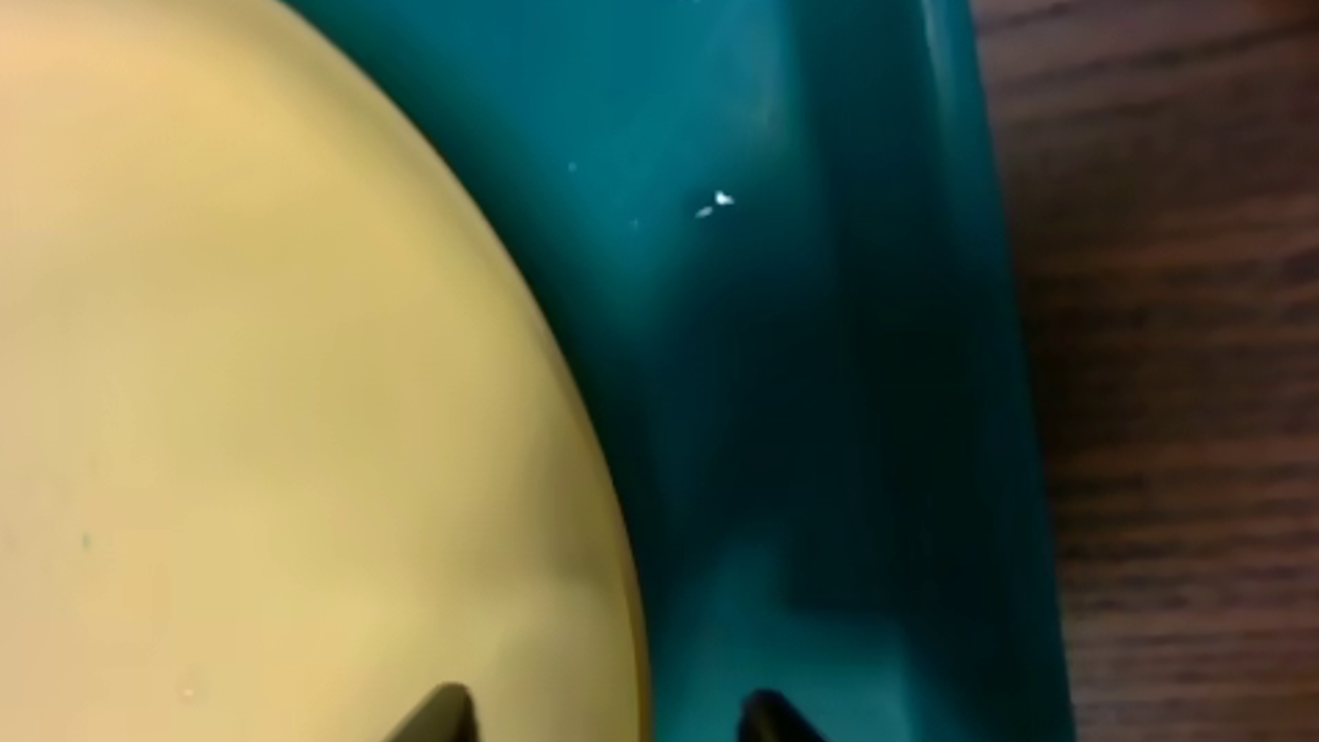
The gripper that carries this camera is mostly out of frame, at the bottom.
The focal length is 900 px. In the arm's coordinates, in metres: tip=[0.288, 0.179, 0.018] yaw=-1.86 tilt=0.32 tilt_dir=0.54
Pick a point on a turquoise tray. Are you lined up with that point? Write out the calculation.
Turquoise tray: pixel (682, 81)
Where the gripper would land: (644, 642)
Error right in the picture ≈ 0.004 m
Error up in the picture ≈ 0.069 m
Picture right, in the arm's axes = (cos(yaw), sin(yaw)) = (cos(-1.86), sin(-1.86)) = (-0.285, -0.958)
Picture up, in the arm's axes = (-sin(yaw), cos(yaw)) = (0.958, -0.285)
Move = error right * picture right + error up * picture up = 0.004 * (-0.285, -0.958) + 0.069 * (0.958, -0.285) = (0.065, -0.023) m
New position = tip + move = (0.288, 0.179) + (0.065, -0.023) = (0.353, 0.156) m
Length of the move = sqrt(0.065^2 + (-0.023)^2) = 0.069 m
Lined up (within 0.02 m)? 0.069 >= 0.02, so no
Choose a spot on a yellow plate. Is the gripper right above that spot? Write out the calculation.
Yellow plate: pixel (175, 492)
Where the gripper would land: (644, 642)
Error right in the picture ≈ -0.069 m
Error up in the picture ≈ 0.015 m
Picture right, in the arm's axes = (cos(yaw), sin(yaw)) = (cos(-1.86), sin(-1.86)) = (-0.285, -0.958)
Picture up, in the arm's axes = (-sin(yaw), cos(yaw)) = (0.958, -0.285)
Move = error right * picture right + error up * picture up = -0.069 * (-0.285, -0.958) + 0.015 * (0.958, -0.285) = (0.034, 0.062) m
New position = tip + move = (0.288, 0.179) + (0.034, 0.062) = (0.322, 0.241) m
Length of the move = sqrt(0.034^2 + 0.062^2) = 0.071 m
Lined up (within 0.02 m)? 0.071 >= 0.02, so no
